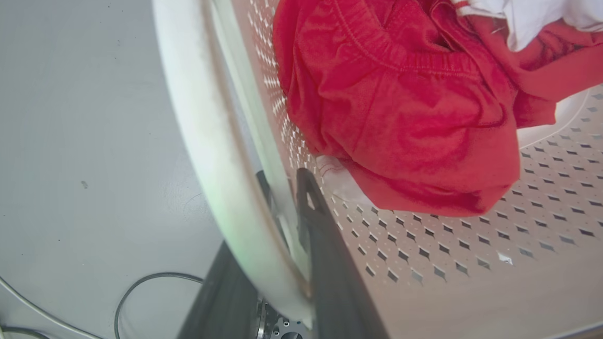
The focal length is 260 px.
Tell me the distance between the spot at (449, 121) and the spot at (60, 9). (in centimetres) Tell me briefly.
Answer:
approx 47.4 centimeters
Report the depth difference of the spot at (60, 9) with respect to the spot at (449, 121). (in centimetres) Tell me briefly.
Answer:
My estimate is 13.0 centimeters.
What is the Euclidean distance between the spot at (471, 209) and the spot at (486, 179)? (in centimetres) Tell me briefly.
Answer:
It's about 2.5 centimeters.
